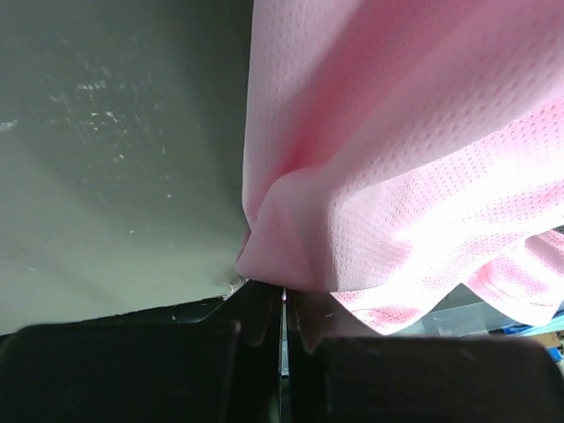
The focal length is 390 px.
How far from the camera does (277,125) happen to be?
8.2 centimetres

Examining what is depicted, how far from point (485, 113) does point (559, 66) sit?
0.012m

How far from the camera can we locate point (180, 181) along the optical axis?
0.097 meters

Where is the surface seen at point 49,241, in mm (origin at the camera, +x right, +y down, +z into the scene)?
(-68, 9, 112)

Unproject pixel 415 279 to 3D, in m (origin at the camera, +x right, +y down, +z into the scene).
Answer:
(0.055, 0.028, 0.158)

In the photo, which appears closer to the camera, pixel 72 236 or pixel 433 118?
pixel 433 118

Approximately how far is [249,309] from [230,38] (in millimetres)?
57

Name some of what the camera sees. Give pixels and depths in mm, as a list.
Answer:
- pink cloth (405, 118): 72 mm

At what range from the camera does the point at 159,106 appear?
0.073 m

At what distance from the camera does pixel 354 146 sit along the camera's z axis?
0.081 meters

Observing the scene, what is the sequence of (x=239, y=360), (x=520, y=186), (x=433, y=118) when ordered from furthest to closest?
(x=520, y=186)
(x=433, y=118)
(x=239, y=360)

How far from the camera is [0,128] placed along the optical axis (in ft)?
0.229

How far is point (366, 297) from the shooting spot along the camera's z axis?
0.167 m

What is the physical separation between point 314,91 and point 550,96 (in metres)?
0.041

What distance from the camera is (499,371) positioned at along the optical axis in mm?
31

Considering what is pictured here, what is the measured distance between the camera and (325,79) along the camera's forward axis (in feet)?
0.242

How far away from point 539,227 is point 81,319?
0.201 metres

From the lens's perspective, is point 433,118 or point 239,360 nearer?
point 239,360
